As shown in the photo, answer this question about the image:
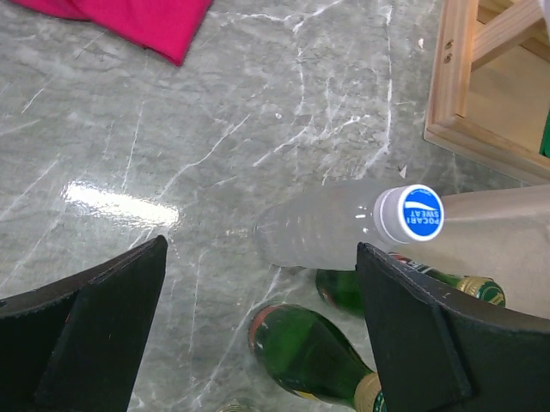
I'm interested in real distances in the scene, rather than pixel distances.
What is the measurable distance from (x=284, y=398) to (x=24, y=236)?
0.290m

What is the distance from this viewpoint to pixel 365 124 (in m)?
0.420

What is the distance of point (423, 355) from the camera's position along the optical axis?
82 millimetres

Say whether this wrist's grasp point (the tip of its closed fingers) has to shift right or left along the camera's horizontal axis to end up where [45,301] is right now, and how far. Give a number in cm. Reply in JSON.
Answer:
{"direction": "left", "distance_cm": 4.7}

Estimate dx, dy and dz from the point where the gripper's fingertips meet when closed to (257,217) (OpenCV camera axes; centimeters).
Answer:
(-1.2, -0.8, 21.1)

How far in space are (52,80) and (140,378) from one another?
0.287 m

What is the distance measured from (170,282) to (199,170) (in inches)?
4.54

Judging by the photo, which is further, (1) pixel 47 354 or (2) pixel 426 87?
(2) pixel 426 87

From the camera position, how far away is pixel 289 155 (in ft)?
1.247

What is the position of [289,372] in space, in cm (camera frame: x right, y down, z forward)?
(1.1, 11.9, 24.3)

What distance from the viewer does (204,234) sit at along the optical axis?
33.9 cm

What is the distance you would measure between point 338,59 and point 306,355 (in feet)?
1.139

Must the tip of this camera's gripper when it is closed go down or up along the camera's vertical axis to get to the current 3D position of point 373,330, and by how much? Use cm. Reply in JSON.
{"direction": "down", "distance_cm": 2.7}

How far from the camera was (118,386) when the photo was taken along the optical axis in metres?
0.105

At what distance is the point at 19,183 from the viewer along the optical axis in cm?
29.2

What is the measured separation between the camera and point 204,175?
346 millimetres

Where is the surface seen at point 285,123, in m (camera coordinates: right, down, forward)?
(0.014, -0.097, 0.384)

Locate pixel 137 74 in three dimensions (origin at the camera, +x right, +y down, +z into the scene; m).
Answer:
(-0.138, -0.135, 0.336)

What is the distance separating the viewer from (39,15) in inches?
12.34

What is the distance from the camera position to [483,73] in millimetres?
494

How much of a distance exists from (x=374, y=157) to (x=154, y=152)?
0.258m

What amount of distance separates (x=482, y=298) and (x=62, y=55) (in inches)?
15.80

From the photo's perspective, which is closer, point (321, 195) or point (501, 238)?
point (321, 195)

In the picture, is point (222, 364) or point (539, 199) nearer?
point (539, 199)

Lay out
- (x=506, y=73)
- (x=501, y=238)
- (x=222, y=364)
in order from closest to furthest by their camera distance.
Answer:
(x=501, y=238)
(x=222, y=364)
(x=506, y=73)

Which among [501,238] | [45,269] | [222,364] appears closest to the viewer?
[501,238]

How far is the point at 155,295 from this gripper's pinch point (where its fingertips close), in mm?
48
